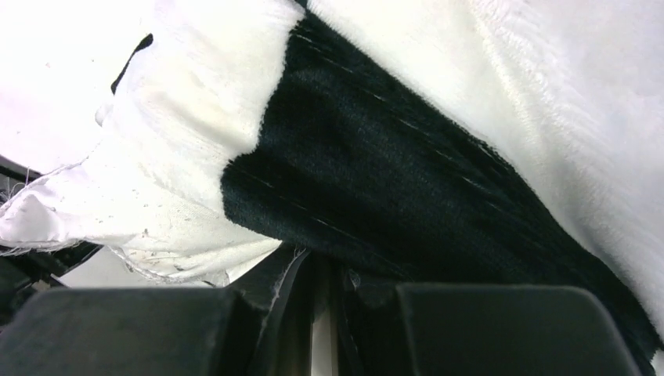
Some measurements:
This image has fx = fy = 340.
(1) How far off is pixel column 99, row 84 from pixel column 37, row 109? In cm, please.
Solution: Best guess: 10.6 centimetres.
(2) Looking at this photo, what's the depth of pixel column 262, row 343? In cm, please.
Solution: The camera is 5.1 centimetres from pixel column 262, row 343.
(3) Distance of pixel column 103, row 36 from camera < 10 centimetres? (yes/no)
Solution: no
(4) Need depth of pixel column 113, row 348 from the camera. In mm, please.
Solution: That's 30 millimetres.
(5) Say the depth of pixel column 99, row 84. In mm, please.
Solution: I'd say 375 millimetres.
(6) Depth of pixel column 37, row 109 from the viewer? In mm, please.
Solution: Approximately 408 millimetres.
